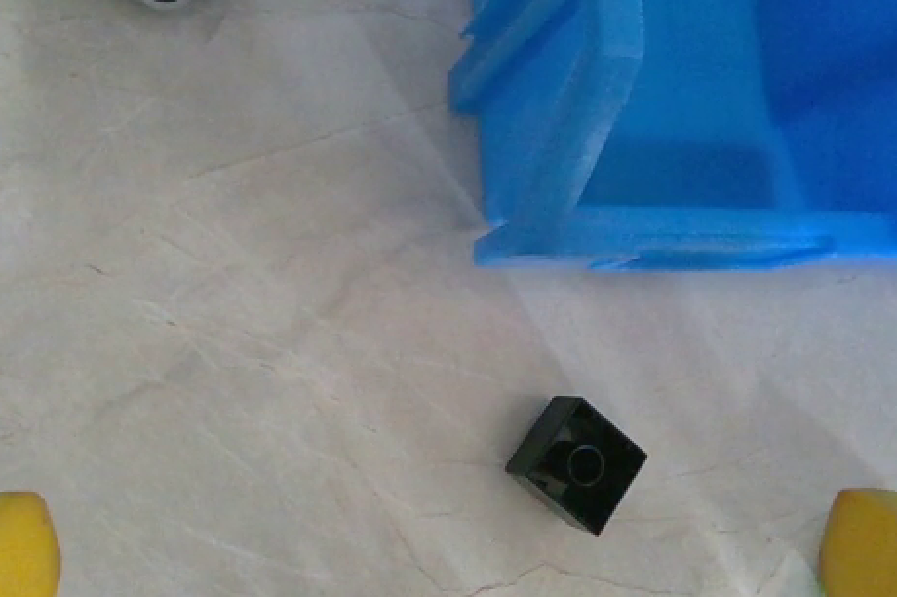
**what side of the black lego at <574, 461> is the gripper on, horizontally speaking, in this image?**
Left.

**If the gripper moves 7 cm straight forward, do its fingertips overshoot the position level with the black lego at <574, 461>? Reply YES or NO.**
NO.

